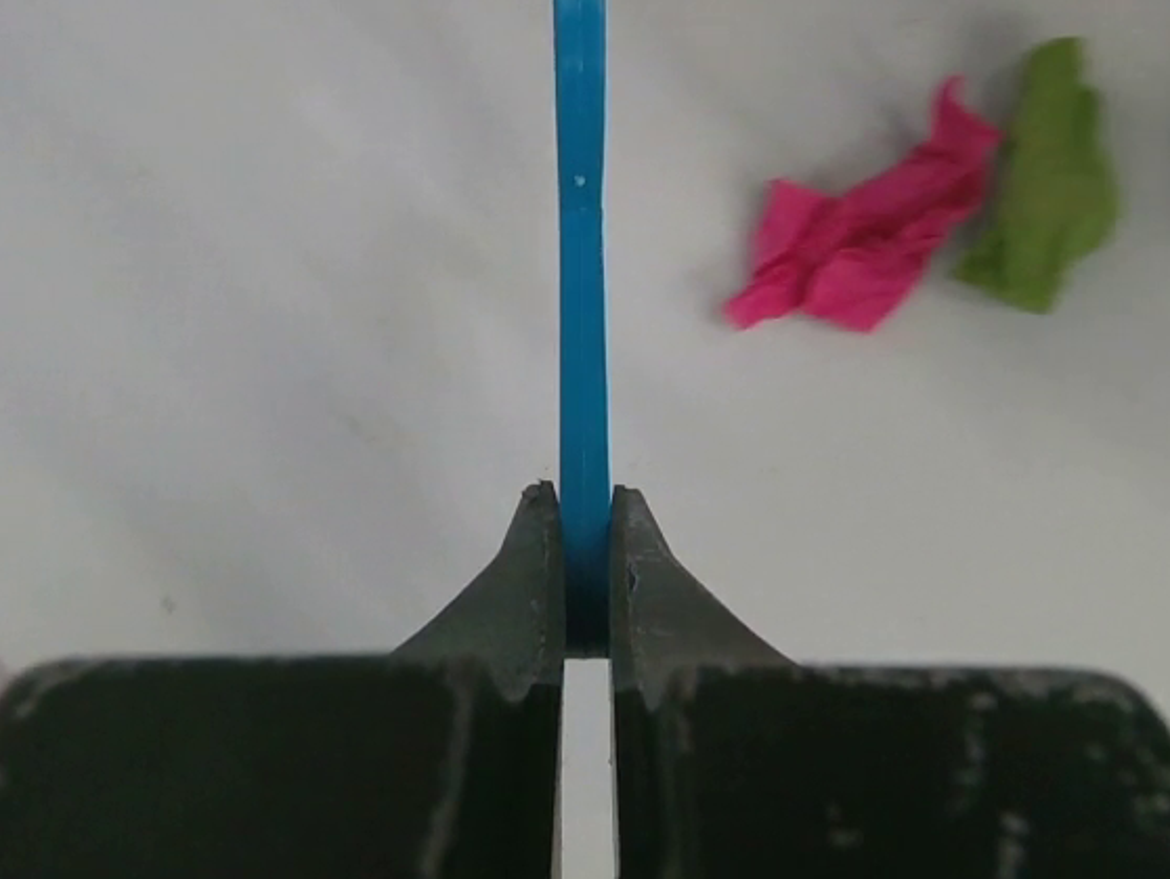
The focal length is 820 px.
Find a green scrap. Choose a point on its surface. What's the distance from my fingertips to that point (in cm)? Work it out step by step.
Where the fingertips would meet: at (592, 486), depth ~ 14.9 cm
Green scrap: at (1053, 212), depth ~ 27.1 cm
Ahead = object depth - fingertip depth = 27.1 - 14.9 = 12.2 cm
Right of the fingertips ~ 15.2 cm
Down from the fingertips ~ -7.6 cm
Total distance = sqrt(ahead**2 + right**2 + down**2) = sqrt(12.2**2 + 15.2**2 + (-7.6)**2) = 20.9 cm
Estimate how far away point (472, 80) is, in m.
0.319
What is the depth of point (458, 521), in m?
0.352
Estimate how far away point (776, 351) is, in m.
0.309
